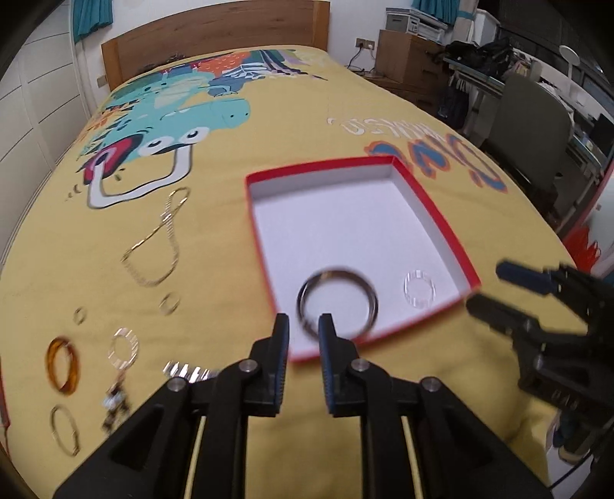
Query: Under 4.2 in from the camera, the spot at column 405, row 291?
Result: Nope
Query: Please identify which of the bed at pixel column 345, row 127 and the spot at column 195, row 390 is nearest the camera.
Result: The spot at column 195, row 390
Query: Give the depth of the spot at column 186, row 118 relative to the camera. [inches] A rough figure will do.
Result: 18 in
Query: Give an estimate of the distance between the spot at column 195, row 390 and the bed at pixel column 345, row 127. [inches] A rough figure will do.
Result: 19 in
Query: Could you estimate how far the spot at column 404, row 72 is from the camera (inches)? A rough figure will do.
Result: 45 in
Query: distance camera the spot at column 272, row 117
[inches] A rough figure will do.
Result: 18 in
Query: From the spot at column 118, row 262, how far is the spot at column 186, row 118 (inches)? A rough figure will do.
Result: 17 in
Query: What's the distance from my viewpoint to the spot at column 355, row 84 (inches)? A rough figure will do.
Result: 29 in
